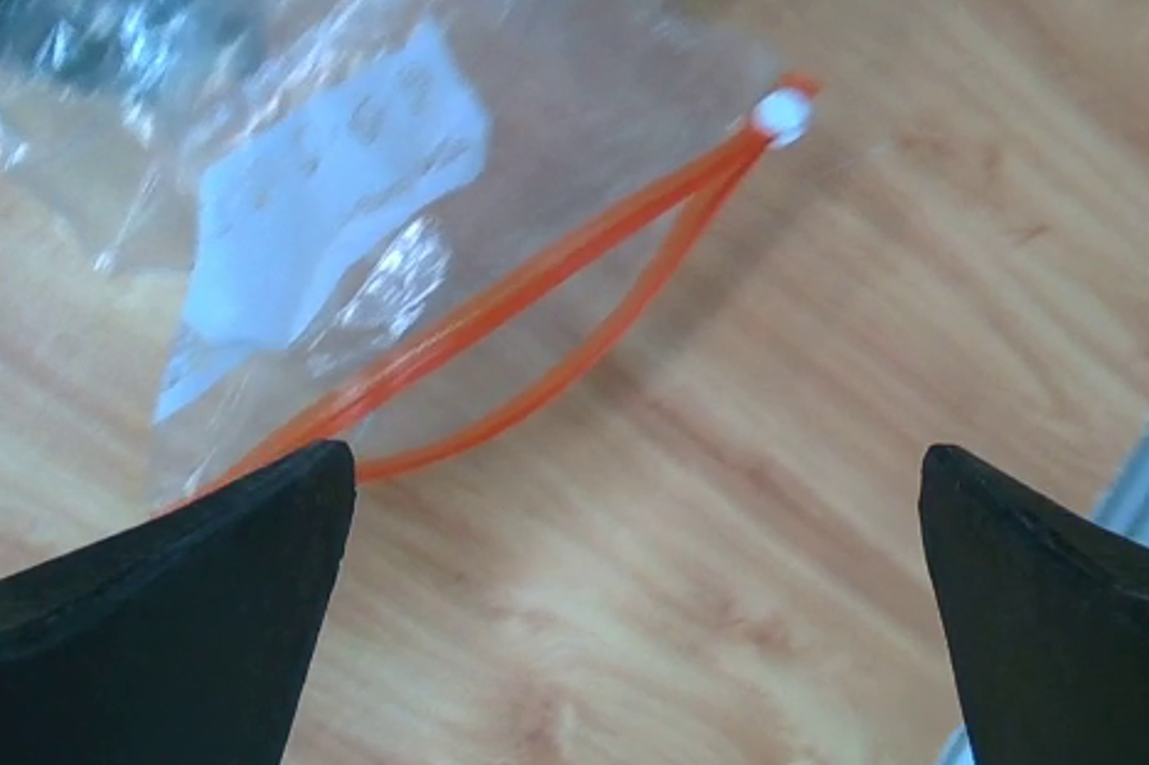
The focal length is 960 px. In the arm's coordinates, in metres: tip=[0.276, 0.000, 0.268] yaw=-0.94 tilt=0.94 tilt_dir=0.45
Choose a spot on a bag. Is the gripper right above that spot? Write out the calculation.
Bag: at (306, 55)
Spot straight below the gripper: (515, 420)
Gap right in the image ≈ -0.067 m
Gap up in the image ≈ 0.102 m
Image right, in the arm's axes = (cos(yaw), sin(yaw)) = (cos(-0.94), sin(-0.94)) = (0.590, -0.808)
Image up, in the arm's axes = (-sin(yaw), cos(yaw)) = (0.808, 0.590)
Move = gap right × image right + gap up × image up = -0.067 × (0.590, -0.808) + 0.102 × (0.808, 0.590) = (0.043, 0.114) m
New position = tip + move = (0.276, 0.000) + (0.043, 0.114) = (0.319, 0.114) m
Length of the move = √(0.043² + 0.114²) = 0.122 m
Lined up (within 0.02 m)? 0.122 ≥ 0.02, so no
